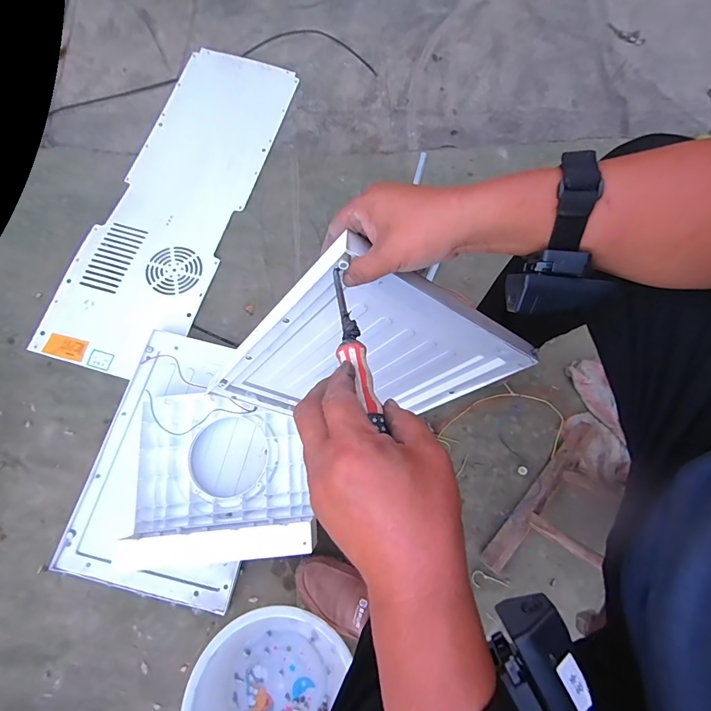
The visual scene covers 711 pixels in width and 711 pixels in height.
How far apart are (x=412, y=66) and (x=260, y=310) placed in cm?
74.3

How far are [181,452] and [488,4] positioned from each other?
1.385 m

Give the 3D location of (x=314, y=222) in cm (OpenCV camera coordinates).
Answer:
(-9.3, -29.8, 83.2)

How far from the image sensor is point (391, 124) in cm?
89.4

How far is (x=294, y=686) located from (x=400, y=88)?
1245 millimetres

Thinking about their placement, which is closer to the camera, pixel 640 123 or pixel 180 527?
pixel 180 527

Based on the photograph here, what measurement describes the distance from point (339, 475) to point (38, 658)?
0.746 metres

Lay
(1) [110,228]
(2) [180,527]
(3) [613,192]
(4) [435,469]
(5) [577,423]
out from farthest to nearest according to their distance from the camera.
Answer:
1. (1) [110,228]
2. (5) [577,423]
3. (2) [180,527]
4. (3) [613,192]
5. (4) [435,469]

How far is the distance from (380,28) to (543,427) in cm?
109.6

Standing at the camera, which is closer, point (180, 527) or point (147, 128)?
point (180, 527)

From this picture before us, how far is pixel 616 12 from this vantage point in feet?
3.343

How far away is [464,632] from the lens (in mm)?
181

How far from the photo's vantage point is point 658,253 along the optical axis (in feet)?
0.838

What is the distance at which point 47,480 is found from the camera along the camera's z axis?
656mm

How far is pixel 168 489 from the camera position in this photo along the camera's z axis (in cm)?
64.2

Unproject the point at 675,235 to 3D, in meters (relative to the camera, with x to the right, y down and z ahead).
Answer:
(0.211, -0.079, 0.245)

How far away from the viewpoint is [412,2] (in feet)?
3.487

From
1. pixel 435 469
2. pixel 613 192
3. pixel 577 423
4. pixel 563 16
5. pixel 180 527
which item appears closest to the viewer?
pixel 435 469

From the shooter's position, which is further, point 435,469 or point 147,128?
point 147,128

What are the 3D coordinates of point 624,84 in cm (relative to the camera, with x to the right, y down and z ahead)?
(68.9, -69.6, 95.5)

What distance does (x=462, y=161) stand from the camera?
89.4cm

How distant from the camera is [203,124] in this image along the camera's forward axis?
2.945ft

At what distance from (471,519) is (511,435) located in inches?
6.81
